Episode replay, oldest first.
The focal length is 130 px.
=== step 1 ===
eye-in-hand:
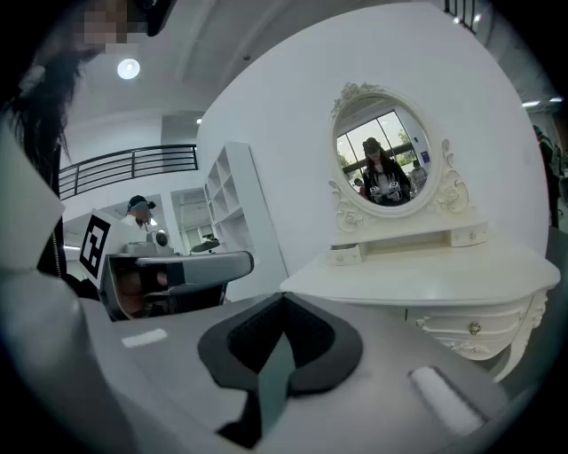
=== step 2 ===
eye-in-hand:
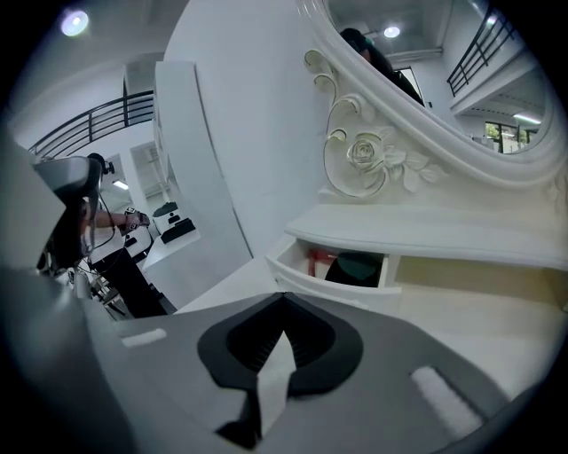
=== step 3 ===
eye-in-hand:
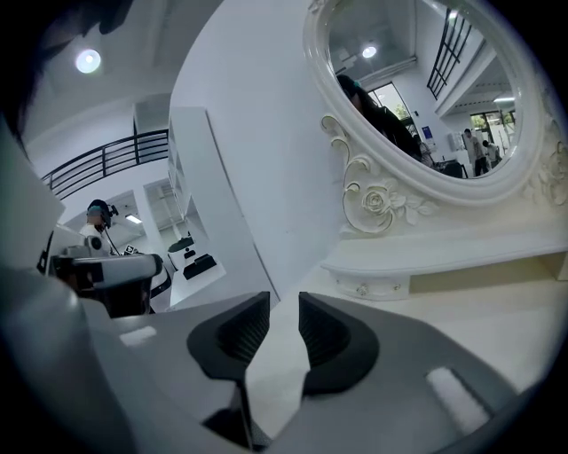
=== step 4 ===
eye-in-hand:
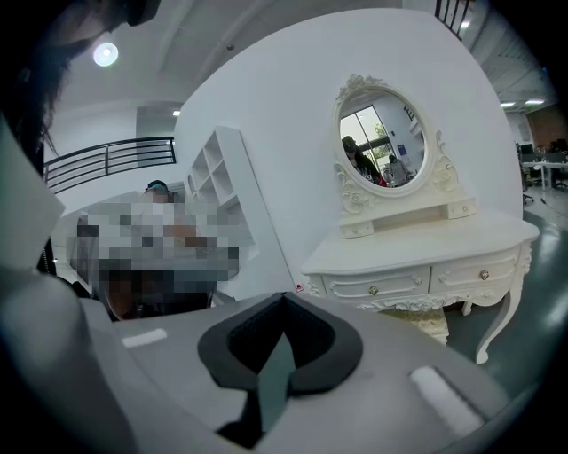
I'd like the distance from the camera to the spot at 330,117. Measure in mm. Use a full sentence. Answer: Measured from the camera, the spot at 330,117 is 656 mm away.
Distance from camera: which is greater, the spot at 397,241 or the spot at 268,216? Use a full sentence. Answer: Looking at the spot at 397,241 and the spot at 268,216, the one further back is the spot at 268,216.
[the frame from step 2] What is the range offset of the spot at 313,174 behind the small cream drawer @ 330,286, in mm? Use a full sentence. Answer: Measured from the camera, the spot at 313,174 sits behind the small cream drawer @ 330,286 by 219 mm.
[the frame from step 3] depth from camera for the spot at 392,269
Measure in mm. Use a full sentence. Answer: From the lens, the spot at 392,269 is about 185 mm away.
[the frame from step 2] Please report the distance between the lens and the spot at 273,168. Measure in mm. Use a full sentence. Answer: The picture puts the spot at 273,168 at a depth of 428 mm.
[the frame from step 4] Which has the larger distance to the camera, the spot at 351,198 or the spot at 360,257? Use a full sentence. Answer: Between the spot at 351,198 and the spot at 360,257, the greater distance from the camera belongs to the spot at 351,198.
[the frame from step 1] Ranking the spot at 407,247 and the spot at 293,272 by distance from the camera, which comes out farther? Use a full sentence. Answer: Comparing the spot at 407,247 with the spot at 293,272, the object at greater depth is the spot at 293,272.
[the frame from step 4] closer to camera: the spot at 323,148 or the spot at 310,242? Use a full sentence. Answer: For the spot at 323,148 versus the spot at 310,242, closer to the camera is the spot at 323,148.
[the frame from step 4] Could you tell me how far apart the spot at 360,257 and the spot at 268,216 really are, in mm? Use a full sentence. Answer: Measured point to point, the spot at 360,257 and the spot at 268,216 are 871 mm apart.
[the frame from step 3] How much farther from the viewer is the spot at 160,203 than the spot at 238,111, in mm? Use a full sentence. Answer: The depth offset of the spot at 160,203 relative to the spot at 238,111 is 2267 mm.
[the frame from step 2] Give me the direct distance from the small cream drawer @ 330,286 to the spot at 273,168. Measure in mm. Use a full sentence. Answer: The distance separating the small cream drawer @ 330,286 and the spot at 273,168 is roughly 410 mm.
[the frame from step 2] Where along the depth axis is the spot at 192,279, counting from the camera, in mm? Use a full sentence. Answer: Measured from the camera, the spot at 192,279 is 658 mm away.
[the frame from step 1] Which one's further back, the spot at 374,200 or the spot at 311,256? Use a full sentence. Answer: Comparing how far the spot at 374,200 and the spot at 311,256 are from the camera, the farther is the spot at 311,256.
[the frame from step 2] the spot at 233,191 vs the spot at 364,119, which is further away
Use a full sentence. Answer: Of the spot at 233,191 and the spot at 364,119, the one sitting further away is the spot at 233,191.
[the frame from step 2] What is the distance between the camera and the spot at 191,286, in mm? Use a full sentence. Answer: Seen from the camera, the spot at 191,286 lies at a depth of 656 mm.
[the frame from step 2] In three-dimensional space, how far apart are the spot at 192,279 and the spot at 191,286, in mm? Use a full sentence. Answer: The distance of the spot at 192,279 from the spot at 191,286 is about 48 mm.
